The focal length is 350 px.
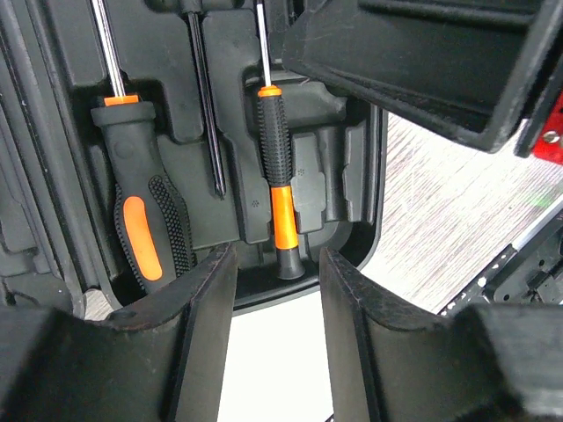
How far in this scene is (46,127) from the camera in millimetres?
129

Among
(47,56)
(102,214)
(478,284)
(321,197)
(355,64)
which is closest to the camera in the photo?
(355,64)

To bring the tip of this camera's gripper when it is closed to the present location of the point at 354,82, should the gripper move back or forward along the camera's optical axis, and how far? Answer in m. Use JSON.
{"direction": "back", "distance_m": 0.048}

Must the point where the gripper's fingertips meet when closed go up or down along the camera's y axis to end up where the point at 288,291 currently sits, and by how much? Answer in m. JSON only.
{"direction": "down", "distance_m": 0.025}

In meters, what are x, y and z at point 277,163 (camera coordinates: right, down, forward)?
(-0.003, -0.023, 0.164)

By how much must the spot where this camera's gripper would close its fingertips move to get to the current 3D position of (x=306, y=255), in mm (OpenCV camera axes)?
(16, 8, 50)

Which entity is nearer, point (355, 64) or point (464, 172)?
point (355, 64)

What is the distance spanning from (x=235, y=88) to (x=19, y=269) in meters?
0.124

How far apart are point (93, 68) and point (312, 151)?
0.329ft

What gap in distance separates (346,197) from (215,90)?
0.084m

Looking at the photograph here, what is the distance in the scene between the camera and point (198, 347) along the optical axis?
3.18 inches

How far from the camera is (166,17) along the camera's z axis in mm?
137

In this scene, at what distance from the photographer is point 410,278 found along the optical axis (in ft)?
0.820

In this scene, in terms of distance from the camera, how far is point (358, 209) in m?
0.188

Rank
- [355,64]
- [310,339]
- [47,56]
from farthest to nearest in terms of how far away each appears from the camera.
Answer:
[310,339], [47,56], [355,64]

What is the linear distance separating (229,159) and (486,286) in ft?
0.779

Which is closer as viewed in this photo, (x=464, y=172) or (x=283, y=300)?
(x=283, y=300)

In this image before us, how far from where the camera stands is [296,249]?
181 mm

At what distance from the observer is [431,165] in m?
0.228

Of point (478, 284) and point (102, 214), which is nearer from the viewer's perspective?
point (102, 214)

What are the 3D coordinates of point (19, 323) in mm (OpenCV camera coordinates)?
(-26, 11, 34)

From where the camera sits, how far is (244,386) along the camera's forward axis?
0.231 m

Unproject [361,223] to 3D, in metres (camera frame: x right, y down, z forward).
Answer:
(0.045, 0.006, 0.196)

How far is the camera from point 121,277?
0.156 meters

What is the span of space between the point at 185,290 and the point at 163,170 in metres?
0.078

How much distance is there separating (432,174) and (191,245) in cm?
16.3

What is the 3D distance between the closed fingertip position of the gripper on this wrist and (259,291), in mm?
42
